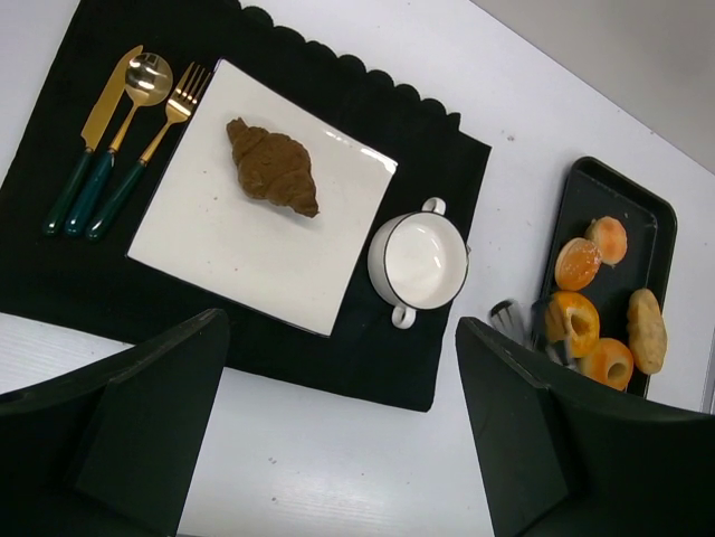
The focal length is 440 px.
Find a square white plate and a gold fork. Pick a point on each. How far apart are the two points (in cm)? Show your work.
Square white plate: at (284, 263), depth ≈ 45.3 cm
Gold fork: at (184, 97), depth ≈ 42.1 cm
Offset across the image ≈ 18.3 cm
Depth offset = 45.3 - 42.1 = 3.2 cm
Total distance = √(offset across the image² + depth offset²) = √(18.3² + 3.2²) = 18.6 cm
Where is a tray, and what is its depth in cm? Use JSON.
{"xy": [597, 190], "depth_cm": 65.6}
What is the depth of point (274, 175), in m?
0.405
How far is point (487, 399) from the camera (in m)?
0.115
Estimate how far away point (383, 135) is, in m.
0.508
